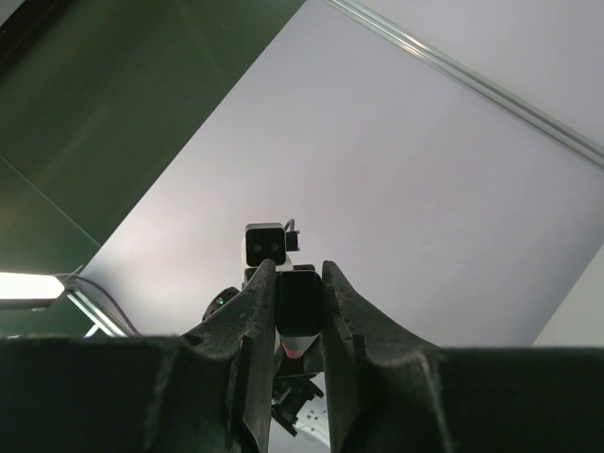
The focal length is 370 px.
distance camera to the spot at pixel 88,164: 1664 mm
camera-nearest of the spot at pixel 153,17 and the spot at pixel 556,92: the spot at pixel 556,92
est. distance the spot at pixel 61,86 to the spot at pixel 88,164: 428 mm
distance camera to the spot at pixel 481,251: 849 mm
